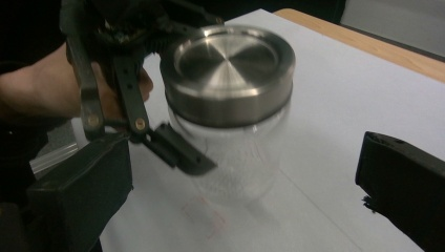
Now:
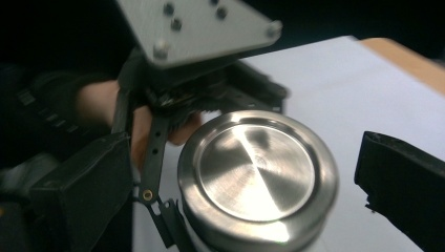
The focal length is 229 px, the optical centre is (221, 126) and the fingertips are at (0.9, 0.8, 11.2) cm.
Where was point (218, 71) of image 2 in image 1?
[158, 5]
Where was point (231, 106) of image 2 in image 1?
[181, 37]
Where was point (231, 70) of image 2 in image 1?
[168, 7]
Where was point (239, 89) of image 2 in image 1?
[182, 23]
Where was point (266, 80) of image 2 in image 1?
[202, 10]
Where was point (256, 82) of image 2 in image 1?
[194, 13]
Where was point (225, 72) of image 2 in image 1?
[163, 8]
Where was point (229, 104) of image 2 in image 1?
[178, 36]
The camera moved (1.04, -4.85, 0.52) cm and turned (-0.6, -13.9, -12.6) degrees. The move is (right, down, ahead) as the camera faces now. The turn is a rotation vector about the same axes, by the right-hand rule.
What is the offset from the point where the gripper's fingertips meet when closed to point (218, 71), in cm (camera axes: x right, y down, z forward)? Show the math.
Match in image 1: (158, 5)
Lens distortion: small
Corrected for the turn = (158, 5) rotated by (0.6, 13.9, 12.6) degrees = (242, 0)
Disparity in y = 0 − 71 = -71 px
Pixels from centre = 0 − 126 = -126 px
Depth = (focal length × move down − pixels from centre × move ahead) ÷ disparity = (229 × (-4.85) − (-126) × 0.52) ÷ (-71) = (-1110.65 − (-65.52)) ÷ (-71) = -1045.13 ÷ (-71) = 14.7 cm
Right of the camera = (x − centre x) × depth ÷ focal length = (218 − 221) × 14.7 ÷ 229 = -0.2 cm
Down from the camera = (y − centre y) × depth ÷ focal length = (71 − 126) × 14.7 ÷ 229 = -3.5 cm
From the fingertips = (right, down, depth) − fingertips = (-0.2, -3.5, 14.7) − (0.9, 0.8, 11.2) = (-1.1, -4.3, 3.5) cm
Would the fingertips close on that exact spot? no
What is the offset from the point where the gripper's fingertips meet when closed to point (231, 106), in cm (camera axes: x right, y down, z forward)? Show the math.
Match in image 1: (181, 37)
Lens distortion: small
Corrected for the turn = (181, 37) rotated by (0.6, 13.9, 12.6) degrees = (257, 34)
Disparity in y = 34 − 106 = -72 px
Pixels from centre = 34 − 126 = -92 px
Depth = (focal length × move down − pixels from centre × move ahead) ÷ disparity = (229 × (-4.85) − (-92) × 0.52) ÷ (-72) = (-1110.65 − (-47.84)) ÷ (-72) = -1062.81 ÷ (-72) = 14.8 cm
Right of the camera = (x − centre x) × depth ÷ focal length = (231 − 221) × 14.8 ÷ 229 = 0.6 cm
Down from the camera = (y − centre y) × depth ÷ focal length = (106 − 126) × 14.8 ÷ 229 = -1.3 cm
From the fingertips = (right, down, depth) − fingertips = (0.6, -1.3, 14.8) − (0.9, 0.8, 11.2) = (-0.3, -2.1, 3.6) cm
Would the fingertips close on that exact spot? no
